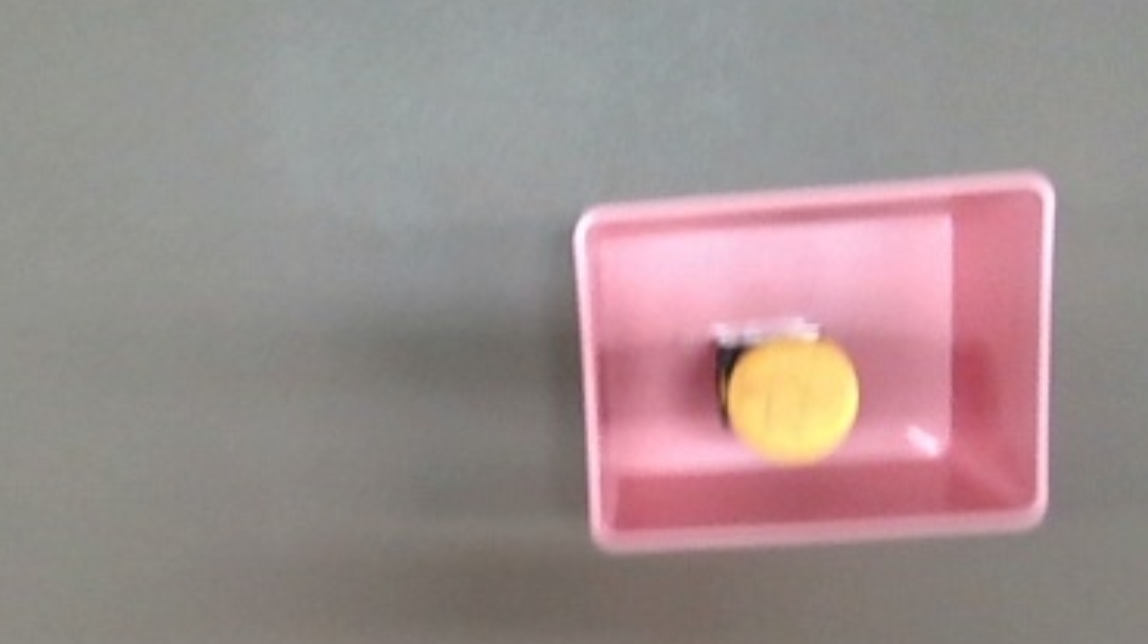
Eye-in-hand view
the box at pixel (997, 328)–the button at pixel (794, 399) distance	9.4 centimeters
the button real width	4.0 centimeters
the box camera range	40.6 centimeters
